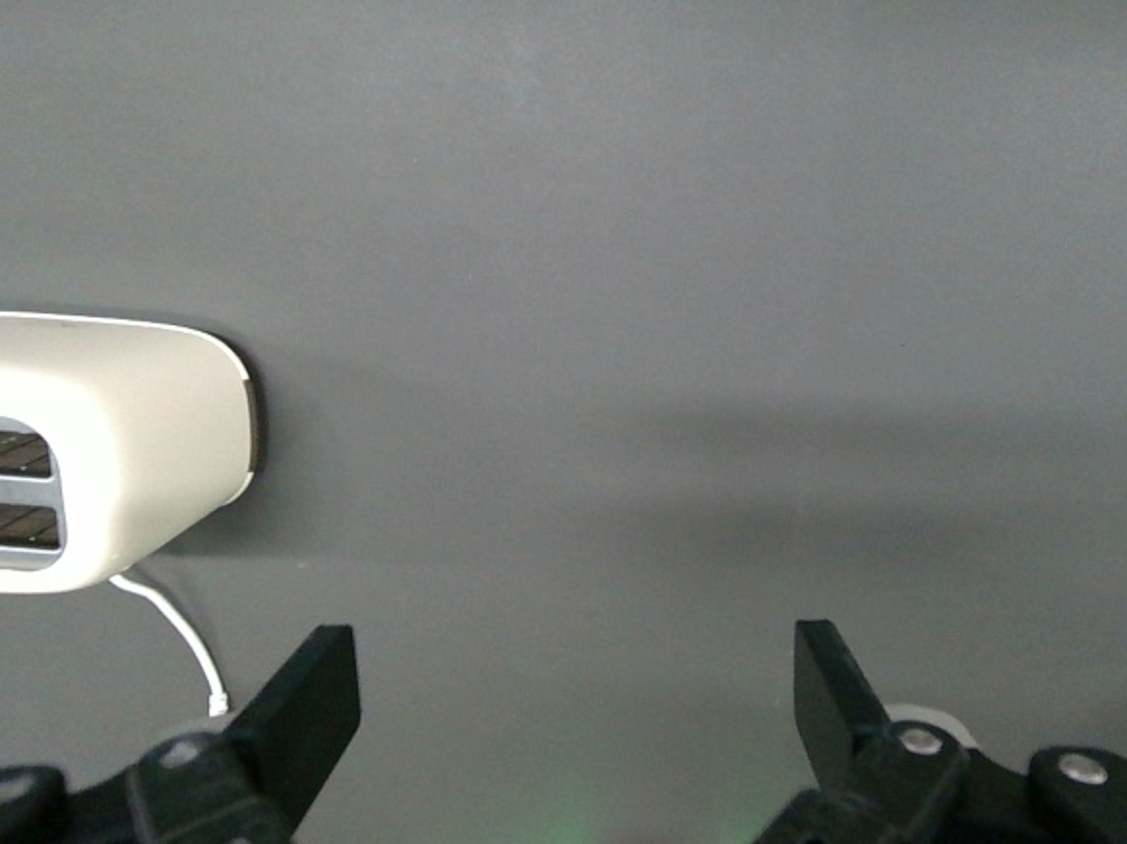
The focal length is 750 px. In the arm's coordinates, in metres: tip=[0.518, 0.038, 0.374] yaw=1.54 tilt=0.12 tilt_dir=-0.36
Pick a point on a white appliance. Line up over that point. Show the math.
White appliance: at (117, 438)
Going straight down, the gripper lands at: (631, 368)
Offset right in the image ~ -0.277 m
Offset up in the image ~ -0.009 m
Image right, in the arm's axes = (cos(yaw), sin(yaw)) = (cos(1.54), sin(1.54)) = (0.031, 1.000)
Image up, in the arm's axes = (-sin(yaw), cos(yaw)) = (-1.000, 0.031)
Move = offset right * image right + offset up * image up = -0.277 * (0.031, 1.000) + (-0.009) * (-1.000, 0.031) = (0.000, -0.277) m
New position = tip + move = (0.518, 0.038) + (0.000, -0.277) = (0.518, -0.239) m
Length of the move = sqrt(0.000**2 + (-0.277)**2) = 0.277 m
Lined up before the move (within 0.02 m)? 0.277 >= 0.02, so no
